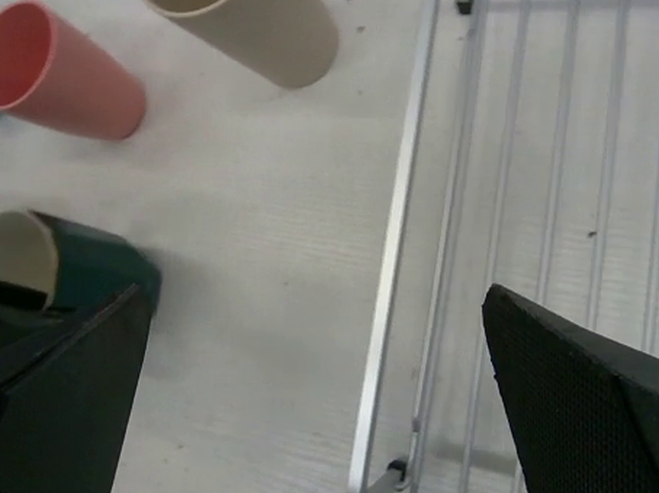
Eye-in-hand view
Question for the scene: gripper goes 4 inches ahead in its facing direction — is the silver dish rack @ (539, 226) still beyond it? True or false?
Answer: true
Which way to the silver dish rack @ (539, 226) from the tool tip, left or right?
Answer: Right.
